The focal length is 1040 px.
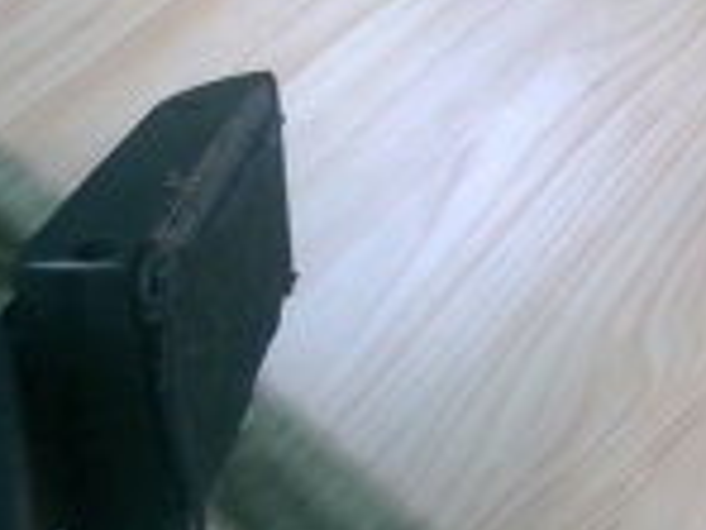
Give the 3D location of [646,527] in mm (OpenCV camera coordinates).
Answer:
(71, 63, 246)

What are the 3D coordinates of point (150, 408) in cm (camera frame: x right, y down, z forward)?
(-1.4, 1.0, 7.9)

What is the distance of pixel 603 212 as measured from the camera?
278mm

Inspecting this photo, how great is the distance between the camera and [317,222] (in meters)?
0.288

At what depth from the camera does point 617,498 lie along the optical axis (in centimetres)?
24.9

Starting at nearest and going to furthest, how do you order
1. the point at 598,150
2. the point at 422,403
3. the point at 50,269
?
the point at 50,269, the point at 422,403, the point at 598,150

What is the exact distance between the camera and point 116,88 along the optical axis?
1.024ft

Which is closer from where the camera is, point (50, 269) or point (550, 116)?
point (50, 269)

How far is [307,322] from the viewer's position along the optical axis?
27.7 centimetres

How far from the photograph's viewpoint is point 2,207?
16.0 centimetres

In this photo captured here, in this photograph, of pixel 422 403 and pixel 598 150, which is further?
pixel 598 150

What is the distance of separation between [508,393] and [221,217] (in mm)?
184

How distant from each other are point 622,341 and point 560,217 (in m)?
0.039

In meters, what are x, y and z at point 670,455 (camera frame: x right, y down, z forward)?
(0.078, 0.047, 0.251)

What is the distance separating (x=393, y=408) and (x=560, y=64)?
0.369 ft

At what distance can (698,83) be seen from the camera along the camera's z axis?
290mm

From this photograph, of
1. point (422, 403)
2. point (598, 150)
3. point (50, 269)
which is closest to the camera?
point (50, 269)

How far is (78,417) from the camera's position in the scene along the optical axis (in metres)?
0.080

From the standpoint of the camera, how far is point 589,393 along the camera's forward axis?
259 mm

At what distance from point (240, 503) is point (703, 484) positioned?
0.109m

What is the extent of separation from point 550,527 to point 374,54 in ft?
0.471
